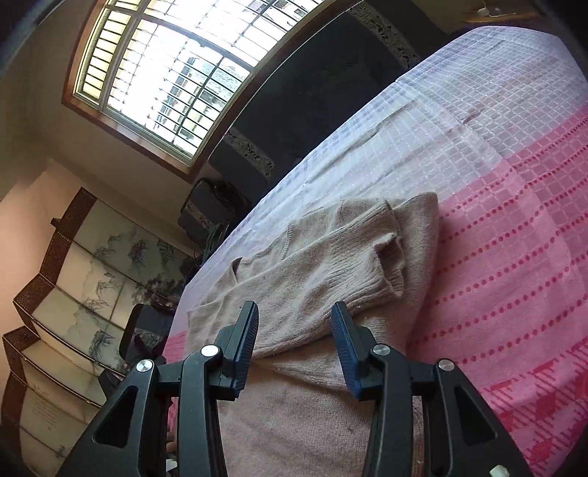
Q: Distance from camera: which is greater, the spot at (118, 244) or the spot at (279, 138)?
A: The spot at (118, 244).
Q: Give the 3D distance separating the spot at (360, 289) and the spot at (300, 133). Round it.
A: 43 inches.
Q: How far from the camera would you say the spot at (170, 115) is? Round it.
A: 54 inches.
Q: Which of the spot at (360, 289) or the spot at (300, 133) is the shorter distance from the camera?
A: The spot at (360, 289).
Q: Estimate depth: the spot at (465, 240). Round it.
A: 4 inches.
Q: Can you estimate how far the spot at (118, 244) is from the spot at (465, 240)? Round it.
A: 89 inches.
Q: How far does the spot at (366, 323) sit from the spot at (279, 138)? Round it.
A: 46 inches.
